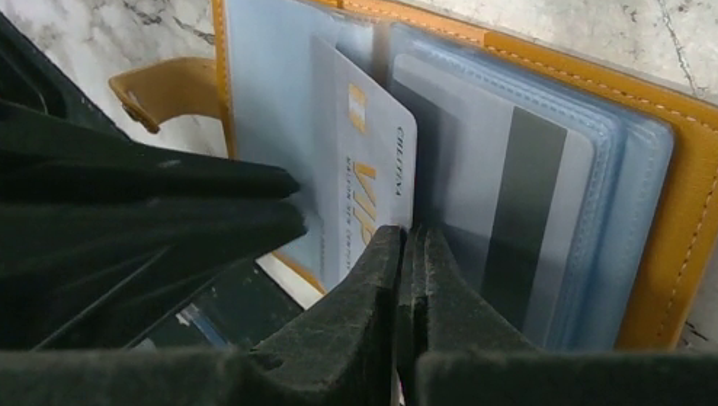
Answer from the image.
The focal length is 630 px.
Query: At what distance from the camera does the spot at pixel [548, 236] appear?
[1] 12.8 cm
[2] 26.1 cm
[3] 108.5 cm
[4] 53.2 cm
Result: 1
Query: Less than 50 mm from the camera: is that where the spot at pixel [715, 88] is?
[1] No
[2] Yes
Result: 1
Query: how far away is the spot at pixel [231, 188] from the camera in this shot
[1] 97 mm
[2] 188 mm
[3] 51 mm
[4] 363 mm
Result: 2
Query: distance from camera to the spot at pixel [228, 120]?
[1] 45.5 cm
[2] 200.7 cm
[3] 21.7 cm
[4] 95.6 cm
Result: 3
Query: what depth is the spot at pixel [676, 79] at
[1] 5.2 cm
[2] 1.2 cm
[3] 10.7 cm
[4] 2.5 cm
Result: 3
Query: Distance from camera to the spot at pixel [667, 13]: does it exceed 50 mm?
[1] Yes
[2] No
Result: 1
